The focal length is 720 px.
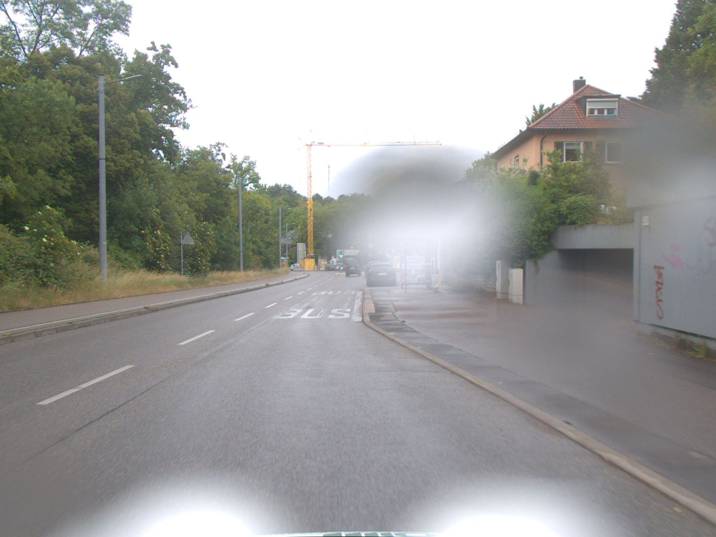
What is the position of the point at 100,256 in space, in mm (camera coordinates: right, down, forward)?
(-11447, -525, 31821)

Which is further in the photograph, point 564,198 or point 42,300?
point 564,198

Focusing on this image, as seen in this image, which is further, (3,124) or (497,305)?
(3,124)

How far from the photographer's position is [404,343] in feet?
43.6

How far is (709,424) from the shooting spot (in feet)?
21.6

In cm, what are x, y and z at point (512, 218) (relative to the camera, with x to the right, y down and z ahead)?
(498, -155, 2338)

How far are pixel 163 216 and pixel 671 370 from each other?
123 ft

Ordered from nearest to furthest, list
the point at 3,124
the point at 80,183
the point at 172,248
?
the point at 3,124
the point at 80,183
the point at 172,248

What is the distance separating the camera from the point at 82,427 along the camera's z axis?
6.59m

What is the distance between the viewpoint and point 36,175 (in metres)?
30.0

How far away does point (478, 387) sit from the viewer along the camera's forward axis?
28.7ft

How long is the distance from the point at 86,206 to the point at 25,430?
33.2m

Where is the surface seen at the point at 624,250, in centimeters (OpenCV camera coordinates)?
(864, -56, 2358)

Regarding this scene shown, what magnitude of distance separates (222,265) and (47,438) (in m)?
58.5

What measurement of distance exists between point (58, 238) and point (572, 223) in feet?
57.4

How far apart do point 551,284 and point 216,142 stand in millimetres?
59908

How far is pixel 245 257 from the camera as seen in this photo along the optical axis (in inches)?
2891

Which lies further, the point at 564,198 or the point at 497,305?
the point at 564,198

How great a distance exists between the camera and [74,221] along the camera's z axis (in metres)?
36.9

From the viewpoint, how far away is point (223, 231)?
207 feet

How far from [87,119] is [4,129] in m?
9.00

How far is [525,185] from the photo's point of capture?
24758mm

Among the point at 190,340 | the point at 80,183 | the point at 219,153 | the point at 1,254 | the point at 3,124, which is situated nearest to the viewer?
the point at 190,340
